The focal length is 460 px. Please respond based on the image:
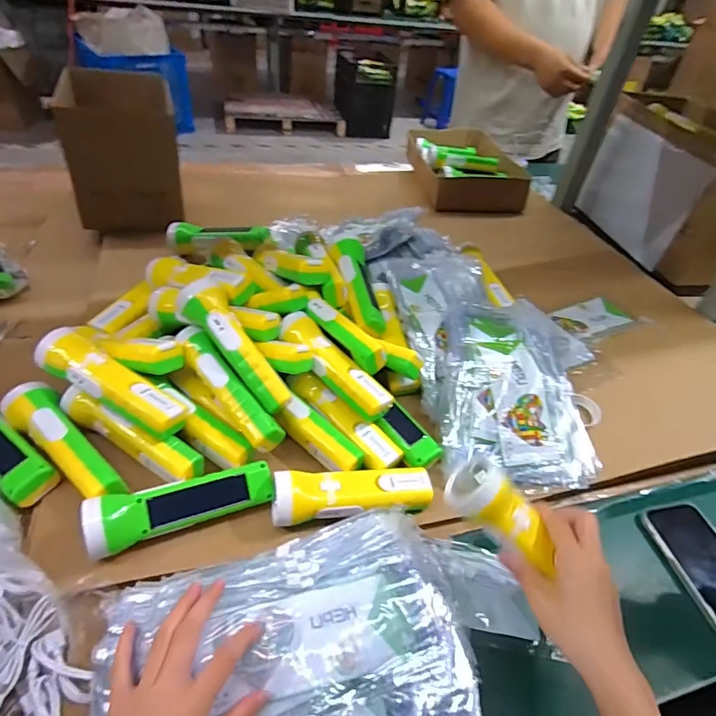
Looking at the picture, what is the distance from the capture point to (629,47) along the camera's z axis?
0.916 m

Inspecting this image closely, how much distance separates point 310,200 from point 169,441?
0.773 metres

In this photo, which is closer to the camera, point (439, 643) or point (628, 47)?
point (439, 643)

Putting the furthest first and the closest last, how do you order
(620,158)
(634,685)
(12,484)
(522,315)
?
(620,158)
(522,315)
(12,484)
(634,685)

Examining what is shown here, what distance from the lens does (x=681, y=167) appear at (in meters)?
0.896

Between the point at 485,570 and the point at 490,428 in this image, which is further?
the point at 490,428

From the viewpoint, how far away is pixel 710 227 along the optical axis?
0.844m

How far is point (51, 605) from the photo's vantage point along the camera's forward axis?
1.240ft

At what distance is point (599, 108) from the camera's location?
38.83 inches

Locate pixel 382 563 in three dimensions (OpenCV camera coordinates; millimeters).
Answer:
(23, 190, 426)

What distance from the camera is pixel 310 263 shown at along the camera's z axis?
59.3 centimetres

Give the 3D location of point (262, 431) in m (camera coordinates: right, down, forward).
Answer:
(-0.097, 0.075, 0.468)

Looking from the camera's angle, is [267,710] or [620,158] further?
[620,158]

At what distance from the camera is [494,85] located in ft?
4.837

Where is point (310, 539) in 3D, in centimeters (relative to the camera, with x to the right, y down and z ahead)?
(-4.5, 17.2, 43.6)

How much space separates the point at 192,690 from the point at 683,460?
0.620m

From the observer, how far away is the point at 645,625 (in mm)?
546

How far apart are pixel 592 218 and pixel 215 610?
3.828ft

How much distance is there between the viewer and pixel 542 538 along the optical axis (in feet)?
1.329

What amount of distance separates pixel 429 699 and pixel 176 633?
0.206 meters

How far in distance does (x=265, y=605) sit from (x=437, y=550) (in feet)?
0.582

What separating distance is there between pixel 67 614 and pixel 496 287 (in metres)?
0.694

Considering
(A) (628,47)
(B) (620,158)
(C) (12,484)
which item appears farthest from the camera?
(B) (620,158)
